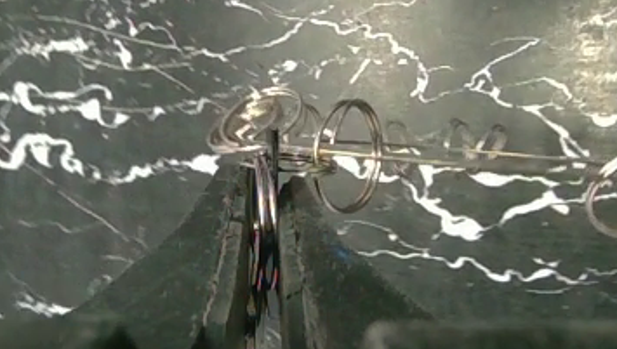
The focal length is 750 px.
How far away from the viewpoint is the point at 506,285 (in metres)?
0.372

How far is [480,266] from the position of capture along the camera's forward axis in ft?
1.242

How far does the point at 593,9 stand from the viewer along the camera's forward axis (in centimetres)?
34.1

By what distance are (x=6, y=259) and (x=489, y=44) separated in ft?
1.317

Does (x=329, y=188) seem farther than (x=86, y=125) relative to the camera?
No

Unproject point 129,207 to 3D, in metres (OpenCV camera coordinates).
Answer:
(-0.119, 0.021, 0.500)

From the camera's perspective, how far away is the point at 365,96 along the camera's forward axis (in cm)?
40.4

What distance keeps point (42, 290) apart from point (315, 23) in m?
0.293

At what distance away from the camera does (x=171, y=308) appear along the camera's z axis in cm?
8.2

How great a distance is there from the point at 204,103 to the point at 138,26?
0.076 m

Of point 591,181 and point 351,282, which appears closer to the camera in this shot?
point 351,282

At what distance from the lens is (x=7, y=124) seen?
0.563 meters

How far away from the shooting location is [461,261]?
383 millimetres

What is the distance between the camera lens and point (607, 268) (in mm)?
347

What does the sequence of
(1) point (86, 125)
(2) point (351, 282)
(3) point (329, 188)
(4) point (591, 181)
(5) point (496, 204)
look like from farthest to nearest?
(1) point (86, 125) → (3) point (329, 188) → (5) point (496, 204) → (4) point (591, 181) → (2) point (351, 282)

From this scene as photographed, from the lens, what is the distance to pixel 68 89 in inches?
20.69

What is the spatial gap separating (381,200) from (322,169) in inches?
1.39

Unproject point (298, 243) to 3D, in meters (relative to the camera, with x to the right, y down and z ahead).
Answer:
(-0.002, 0.009, 0.106)

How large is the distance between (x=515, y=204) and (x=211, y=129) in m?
0.188

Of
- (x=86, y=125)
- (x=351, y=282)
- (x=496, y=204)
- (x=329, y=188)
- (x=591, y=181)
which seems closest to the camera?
(x=351, y=282)

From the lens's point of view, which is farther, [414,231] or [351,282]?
[414,231]

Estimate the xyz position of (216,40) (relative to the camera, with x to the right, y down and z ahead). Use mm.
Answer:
(-57, -82, 453)

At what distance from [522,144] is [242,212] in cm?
27.0
